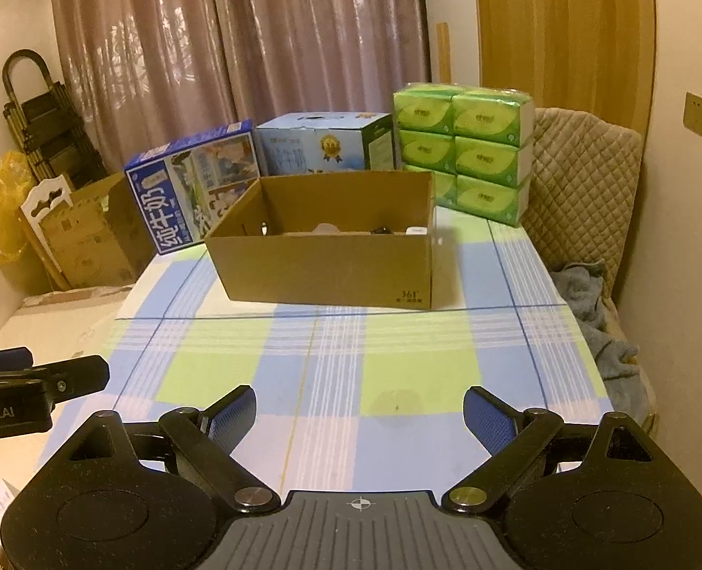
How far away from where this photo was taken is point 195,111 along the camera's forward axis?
1.496 meters

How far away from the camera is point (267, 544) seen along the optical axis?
0.143 feet

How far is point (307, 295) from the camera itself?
0.547 m

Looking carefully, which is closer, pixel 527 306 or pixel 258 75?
pixel 527 306

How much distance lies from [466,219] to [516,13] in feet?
1.624

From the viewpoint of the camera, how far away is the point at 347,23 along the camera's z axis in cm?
123.2

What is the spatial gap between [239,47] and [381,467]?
1.590m

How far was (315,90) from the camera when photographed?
1.449m

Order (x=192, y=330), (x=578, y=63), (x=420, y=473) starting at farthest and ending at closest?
(x=578, y=63), (x=192, y=330), (x=420, y=473)

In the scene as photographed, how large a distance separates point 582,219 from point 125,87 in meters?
1.999

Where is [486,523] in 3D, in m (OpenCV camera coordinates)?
(0.022, 0.038, 0.047)

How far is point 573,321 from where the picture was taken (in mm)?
453

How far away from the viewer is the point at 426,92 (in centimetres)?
61.4

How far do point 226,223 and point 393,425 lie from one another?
402 mm

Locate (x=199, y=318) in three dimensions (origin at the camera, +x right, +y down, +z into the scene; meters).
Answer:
(-0.252, 0.053, 0.571)

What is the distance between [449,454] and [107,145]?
84.71 inches

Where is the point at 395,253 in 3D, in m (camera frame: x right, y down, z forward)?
(0.056, -0.040, 0.463)

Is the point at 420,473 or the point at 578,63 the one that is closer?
the point at 420,473

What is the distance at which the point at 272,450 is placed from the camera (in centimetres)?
37.2

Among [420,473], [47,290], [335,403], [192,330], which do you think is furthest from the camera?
[47,290]

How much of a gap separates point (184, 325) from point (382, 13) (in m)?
1.420

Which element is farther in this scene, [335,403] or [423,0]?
[423,0]

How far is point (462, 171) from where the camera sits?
661 millimetres
